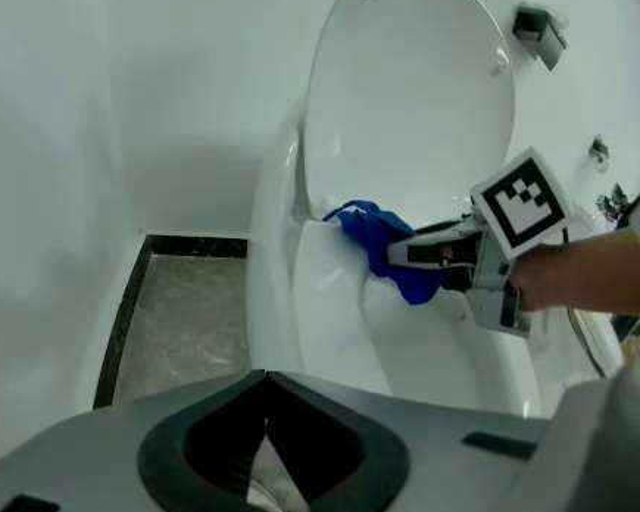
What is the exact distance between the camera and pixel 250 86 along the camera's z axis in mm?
414

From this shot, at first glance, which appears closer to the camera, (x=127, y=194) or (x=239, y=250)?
(x=127, y=194)

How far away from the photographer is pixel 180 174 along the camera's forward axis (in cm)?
49.1

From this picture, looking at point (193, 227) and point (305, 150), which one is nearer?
point (305, 150)

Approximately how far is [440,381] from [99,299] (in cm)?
73.0

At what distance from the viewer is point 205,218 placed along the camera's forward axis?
1.974 feet

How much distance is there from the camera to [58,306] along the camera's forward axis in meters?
0.210

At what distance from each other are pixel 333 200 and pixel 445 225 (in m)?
0.150

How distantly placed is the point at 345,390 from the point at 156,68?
2.043 ft

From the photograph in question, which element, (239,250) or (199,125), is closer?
(199,125)

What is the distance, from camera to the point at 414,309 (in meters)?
0.422

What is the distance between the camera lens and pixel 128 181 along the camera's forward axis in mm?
447

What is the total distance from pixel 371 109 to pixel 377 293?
293 mm

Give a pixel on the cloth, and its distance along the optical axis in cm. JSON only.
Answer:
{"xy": [381, 240], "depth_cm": 25.7}

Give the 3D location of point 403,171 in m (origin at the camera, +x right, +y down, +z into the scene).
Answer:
(0.131, -0.127, 0.332)

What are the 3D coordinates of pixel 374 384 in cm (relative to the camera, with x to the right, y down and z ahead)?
(5.2, 11.3, 18.4)

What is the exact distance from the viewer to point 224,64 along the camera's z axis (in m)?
0.363

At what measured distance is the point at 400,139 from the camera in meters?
0.304
